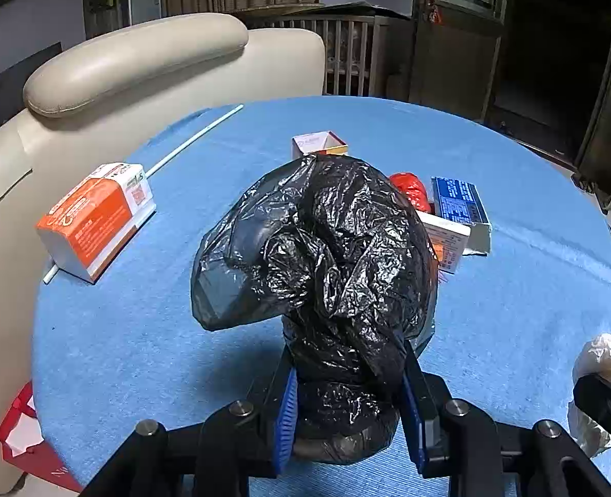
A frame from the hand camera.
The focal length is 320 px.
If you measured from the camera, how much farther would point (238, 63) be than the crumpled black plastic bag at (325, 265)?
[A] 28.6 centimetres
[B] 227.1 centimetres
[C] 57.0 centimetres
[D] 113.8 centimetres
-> C
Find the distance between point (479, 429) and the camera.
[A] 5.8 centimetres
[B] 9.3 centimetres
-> A
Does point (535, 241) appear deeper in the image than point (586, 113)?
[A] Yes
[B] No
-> B
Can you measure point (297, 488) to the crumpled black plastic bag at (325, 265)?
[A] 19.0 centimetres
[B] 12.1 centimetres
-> B
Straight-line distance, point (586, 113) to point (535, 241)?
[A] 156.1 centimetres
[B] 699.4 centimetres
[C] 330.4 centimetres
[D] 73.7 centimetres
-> C
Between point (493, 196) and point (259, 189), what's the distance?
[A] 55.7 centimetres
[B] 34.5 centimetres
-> B
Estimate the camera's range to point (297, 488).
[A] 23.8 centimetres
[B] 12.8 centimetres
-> B
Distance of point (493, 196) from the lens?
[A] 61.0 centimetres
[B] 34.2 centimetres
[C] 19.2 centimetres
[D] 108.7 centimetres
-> B
